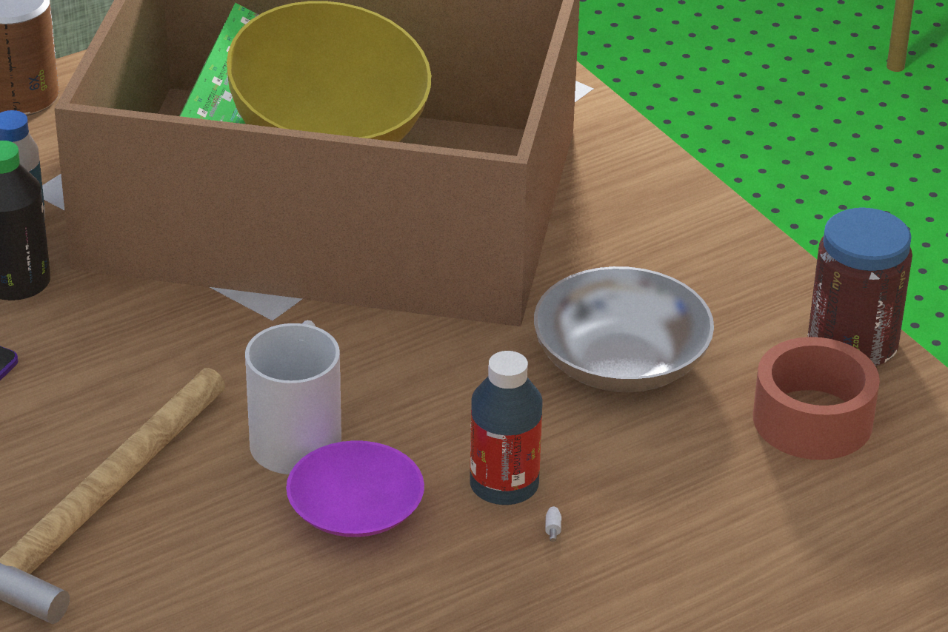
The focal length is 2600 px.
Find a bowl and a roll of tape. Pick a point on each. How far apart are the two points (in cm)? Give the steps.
Bowl: at (623, 328), depth: about 221.6 cm
Roll of tape: at (811, 421), depth: about 207.0 cm
Difference across the image: about 16.0 cm
Depth difference = 221.6 - 207.0 = 14.6 cm
Total distance = sqrt(difference across the image^2 + depth difference^2) = sqrt(16.0^2 + 14.6^2) = 21.7 cm
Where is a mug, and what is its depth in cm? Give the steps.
Location: (292, 394)
Edges: (290, 323), (297, 461)
Size in the image = sqrt((297 - 290)^2 + (461 - 323)^2) = 138 px
Real size: about 11.0 cm
Depth = focal length * real size / size in the image = 2600 * 11.0 / 138 = 207.2 cm
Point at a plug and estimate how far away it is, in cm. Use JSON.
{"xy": [553, 523], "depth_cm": 201.2}
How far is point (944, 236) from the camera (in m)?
3.710
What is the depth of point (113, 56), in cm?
228.9
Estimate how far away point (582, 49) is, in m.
4.081
